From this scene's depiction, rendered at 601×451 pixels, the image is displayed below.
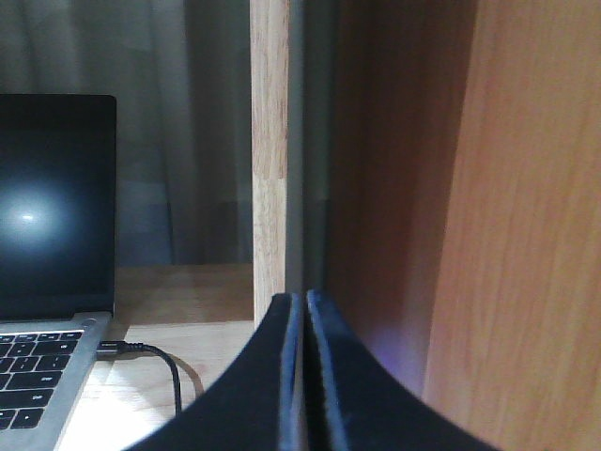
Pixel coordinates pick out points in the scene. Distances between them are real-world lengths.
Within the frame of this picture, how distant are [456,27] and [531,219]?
0.460 feet

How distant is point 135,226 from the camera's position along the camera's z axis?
0.599 m

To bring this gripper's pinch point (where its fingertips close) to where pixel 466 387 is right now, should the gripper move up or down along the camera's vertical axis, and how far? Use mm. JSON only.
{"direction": "down", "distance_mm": 86}

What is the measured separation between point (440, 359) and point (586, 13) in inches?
9.34

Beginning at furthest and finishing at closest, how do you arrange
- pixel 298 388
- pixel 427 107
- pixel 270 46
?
pixel 427 107, pixel 270 46, pixel 298 388

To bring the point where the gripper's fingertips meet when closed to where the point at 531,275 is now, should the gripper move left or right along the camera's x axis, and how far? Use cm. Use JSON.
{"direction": "right", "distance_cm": 12.0}

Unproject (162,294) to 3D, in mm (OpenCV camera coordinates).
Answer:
(-152, 89, 507)

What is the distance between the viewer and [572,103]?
0.730 feet

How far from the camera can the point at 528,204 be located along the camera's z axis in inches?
9.97

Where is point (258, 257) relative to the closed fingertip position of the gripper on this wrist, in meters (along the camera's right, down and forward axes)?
(-0.026, -0.004, 0.145)

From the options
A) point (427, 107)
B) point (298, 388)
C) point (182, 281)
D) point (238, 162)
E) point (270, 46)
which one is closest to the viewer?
point (298, 388)

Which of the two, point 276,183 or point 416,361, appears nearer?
point 276,183

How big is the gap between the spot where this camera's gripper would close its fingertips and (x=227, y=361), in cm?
30.7

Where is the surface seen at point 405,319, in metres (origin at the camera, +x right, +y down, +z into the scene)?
(0.087, 0.092, 0.400)

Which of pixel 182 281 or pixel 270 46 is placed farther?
pixel 182 281

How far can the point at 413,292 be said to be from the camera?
380 millimetres

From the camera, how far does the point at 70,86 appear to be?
0.552m

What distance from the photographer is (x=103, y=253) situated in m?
0.452

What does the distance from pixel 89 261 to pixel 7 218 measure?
0.086 m

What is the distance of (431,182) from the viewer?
1.136ft

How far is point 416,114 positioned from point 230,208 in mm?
324

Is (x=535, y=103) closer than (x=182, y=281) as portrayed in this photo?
Yes

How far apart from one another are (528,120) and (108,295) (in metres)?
0.387

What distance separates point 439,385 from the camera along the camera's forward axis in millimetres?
350

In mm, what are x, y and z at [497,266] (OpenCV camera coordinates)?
(113, 31, 274)

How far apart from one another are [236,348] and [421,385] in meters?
0.161

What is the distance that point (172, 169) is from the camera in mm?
597
